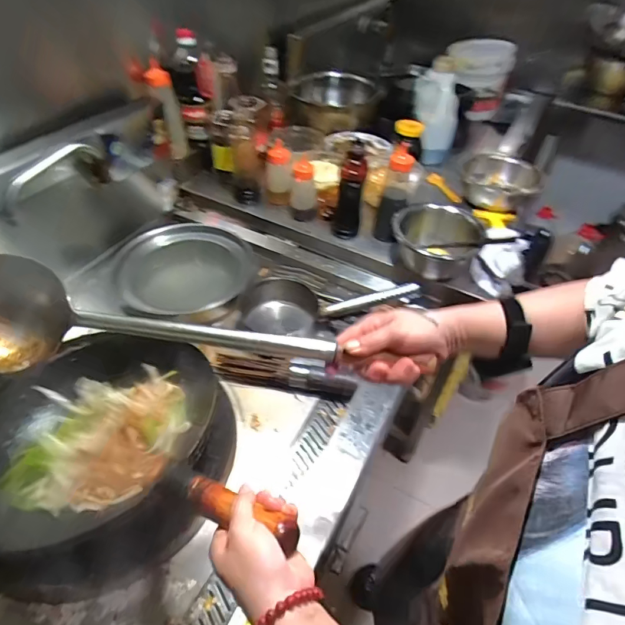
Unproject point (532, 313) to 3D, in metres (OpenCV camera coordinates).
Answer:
(0.242, 0.002, 0.467)

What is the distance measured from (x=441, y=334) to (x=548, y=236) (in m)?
1.672

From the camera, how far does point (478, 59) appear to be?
1.404 metres

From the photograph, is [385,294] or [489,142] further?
[489,142]

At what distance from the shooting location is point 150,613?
1.823 ft

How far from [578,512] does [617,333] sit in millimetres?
117

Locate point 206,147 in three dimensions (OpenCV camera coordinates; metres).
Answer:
(-0.265, -0.412, 1.057)

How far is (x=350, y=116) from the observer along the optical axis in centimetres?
114.3

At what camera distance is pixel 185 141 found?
3.421 feet

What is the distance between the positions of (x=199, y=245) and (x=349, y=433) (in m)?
0.578

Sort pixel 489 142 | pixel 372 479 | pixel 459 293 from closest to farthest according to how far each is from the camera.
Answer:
pixel 459 293
pixel 372 479
pixel 489 142

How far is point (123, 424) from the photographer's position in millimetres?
627

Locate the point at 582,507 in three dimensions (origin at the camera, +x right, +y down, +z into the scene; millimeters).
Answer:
(156, 113, 246)

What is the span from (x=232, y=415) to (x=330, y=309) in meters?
0.287

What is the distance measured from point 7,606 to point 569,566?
26.24 inches

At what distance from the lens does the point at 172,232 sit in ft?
3.210

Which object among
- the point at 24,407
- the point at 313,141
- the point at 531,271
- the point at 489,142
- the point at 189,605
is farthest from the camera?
the point at 531,271

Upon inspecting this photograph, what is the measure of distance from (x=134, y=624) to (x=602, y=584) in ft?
1.869

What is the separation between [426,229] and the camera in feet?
3.144

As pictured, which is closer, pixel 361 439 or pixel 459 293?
pixel 361 439

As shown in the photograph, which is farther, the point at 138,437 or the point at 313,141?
the point at 313,141

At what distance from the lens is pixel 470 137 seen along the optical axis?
154.7cm

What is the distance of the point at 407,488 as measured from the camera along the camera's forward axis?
4.538 ft
